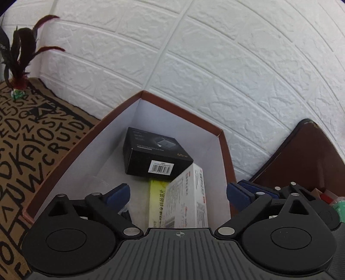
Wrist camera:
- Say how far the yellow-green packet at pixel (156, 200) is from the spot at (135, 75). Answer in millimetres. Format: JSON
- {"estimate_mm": 230}
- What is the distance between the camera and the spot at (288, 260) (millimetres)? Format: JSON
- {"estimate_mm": 35}
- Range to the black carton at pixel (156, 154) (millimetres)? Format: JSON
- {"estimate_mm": 230}
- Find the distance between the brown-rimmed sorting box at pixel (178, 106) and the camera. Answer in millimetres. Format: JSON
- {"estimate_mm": 310}
